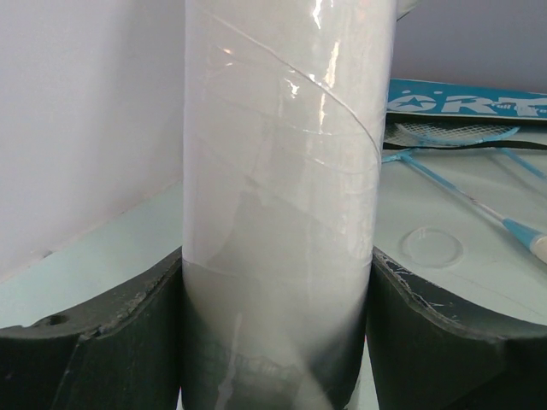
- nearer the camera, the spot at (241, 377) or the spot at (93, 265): The spot at (241, 377)
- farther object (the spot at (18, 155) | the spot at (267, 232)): The spot at (18, 155)
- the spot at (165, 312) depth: 10.2 centimetres
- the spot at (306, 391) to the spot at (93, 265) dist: 53.1 centimetres
